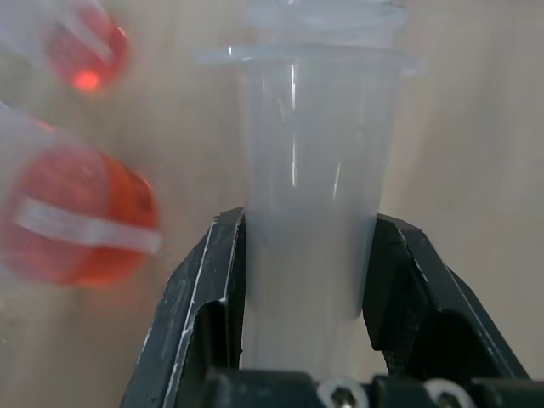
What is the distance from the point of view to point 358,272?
80mm

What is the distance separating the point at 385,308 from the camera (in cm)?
7.2

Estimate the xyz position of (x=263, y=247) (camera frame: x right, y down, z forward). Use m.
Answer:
(-0.001, 0.011, 0.082)

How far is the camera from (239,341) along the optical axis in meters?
0.066

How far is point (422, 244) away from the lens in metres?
0.071

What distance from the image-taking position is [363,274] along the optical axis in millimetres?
80

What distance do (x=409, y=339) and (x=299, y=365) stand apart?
3.4 centimetres

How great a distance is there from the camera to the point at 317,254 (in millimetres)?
82

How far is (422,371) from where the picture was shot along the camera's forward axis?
0.215ft

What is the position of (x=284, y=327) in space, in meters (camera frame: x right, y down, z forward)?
(0.004, 0.032, 0.085)

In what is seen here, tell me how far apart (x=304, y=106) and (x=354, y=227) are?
30 mm

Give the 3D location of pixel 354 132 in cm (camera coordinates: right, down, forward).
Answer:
(2.1, -1.7, 8.0)

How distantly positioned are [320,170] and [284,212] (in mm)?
13

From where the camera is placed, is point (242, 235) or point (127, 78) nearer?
point (242, 235)

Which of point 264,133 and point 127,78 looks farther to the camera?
point 127,78

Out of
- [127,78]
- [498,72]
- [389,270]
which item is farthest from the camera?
[127,78]

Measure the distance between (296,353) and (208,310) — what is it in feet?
0.125

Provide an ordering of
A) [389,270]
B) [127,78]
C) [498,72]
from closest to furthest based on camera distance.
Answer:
[389,270], [498,72], [127,78]

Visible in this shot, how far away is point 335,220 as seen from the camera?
0.265ft

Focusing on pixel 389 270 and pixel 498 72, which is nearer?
pixel 389 270

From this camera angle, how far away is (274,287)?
83 millimetres

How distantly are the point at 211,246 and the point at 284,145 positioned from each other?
0.091 ft
